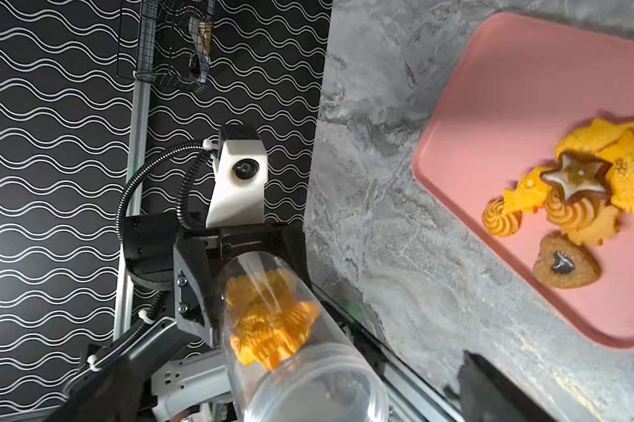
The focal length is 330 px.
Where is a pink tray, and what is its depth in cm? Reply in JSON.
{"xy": [542, 76], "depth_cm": 35.2}
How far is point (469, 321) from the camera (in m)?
0.41
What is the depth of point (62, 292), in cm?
65.3
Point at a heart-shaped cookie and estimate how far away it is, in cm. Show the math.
Location: (565, 266)
Opposite edges: (553, 287), (578, 246)
Span in pixels = sqrt((578 - 553)^2 + (287 - 246)^2) = 48 px
Real span ≈ 4.3 cm
Depth = focal length * real span / span in pixels = 330 * 4.3 / 48 = 29.6 cm
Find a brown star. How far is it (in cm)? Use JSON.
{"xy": [575, 178], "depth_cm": 28.7}
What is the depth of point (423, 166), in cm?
48.9
